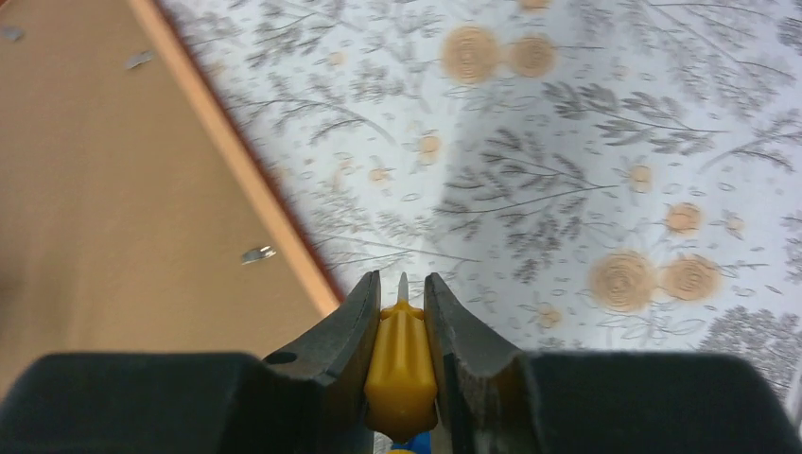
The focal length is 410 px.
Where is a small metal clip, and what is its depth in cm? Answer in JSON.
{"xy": [257, 254], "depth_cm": 30.4}
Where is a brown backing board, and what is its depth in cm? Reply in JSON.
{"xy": [131, 224], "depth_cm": 31.9}
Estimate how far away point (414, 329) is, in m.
0.111
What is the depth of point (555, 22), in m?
0.266
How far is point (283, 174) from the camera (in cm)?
30.4
